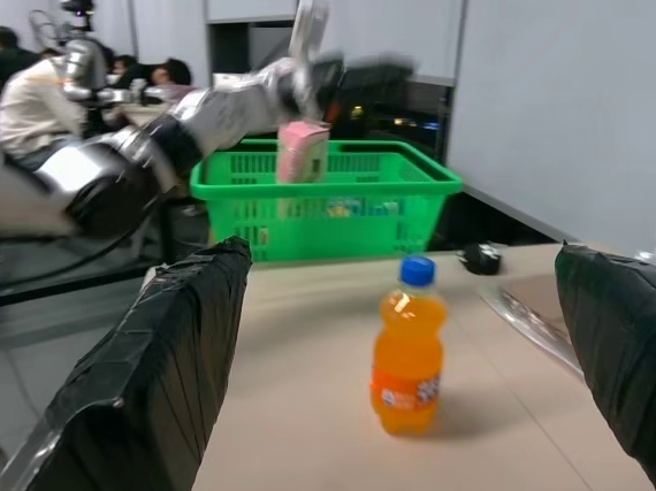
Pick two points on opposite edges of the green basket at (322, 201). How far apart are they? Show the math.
Physical size ≈ 37.3 cm
Edges: (200, 199), (444, 203)
Size in the image = √((444 − 200)² + (203 − 199)²) = 244 px
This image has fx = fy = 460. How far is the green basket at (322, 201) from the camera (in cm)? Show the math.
Depth = focal length × physical size / size in the image = 460 × 37.3 / 244 = 70.3 cm
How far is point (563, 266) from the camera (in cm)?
9.8
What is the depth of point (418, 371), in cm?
36.1
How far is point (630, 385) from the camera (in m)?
0.07
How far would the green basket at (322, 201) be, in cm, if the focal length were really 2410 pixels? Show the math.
Depth = focal length × physical size / size in the image = 2410 × 37.3 / 244 = 368.4 cm
